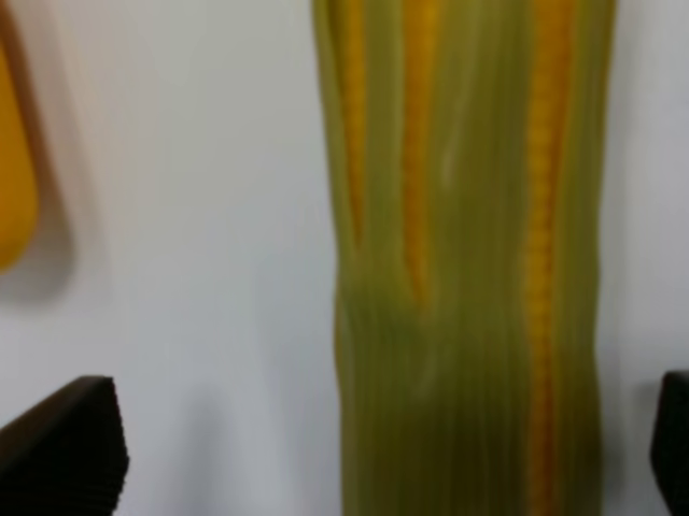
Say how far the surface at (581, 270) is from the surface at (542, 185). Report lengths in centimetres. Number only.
1.6

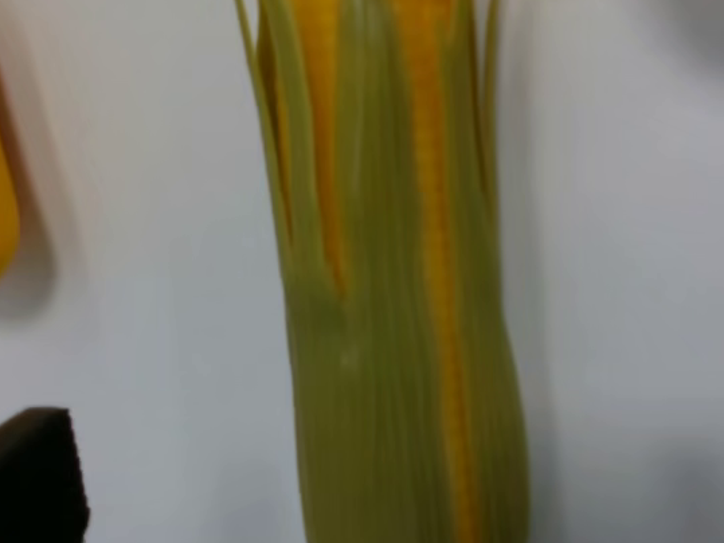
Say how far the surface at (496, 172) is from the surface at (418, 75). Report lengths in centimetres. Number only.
2.9

